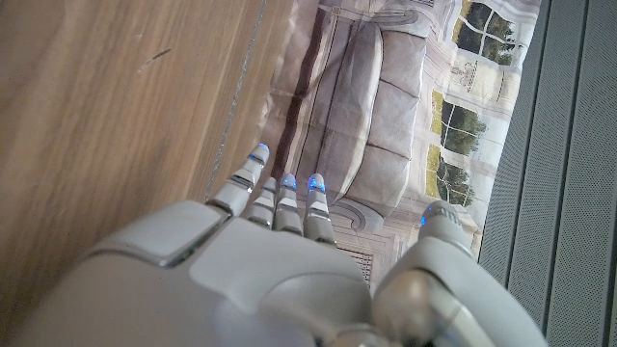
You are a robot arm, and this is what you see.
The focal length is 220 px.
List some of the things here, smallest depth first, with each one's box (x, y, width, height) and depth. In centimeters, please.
1. printed room poster: [261, 0, 279, 282]; 65.0 cm
2. gray perforated panel: [508, 1, 77, 330]; 115.7 cm
3. gray perforated panel: [479, 0, 71, 285]; 125.9 cm

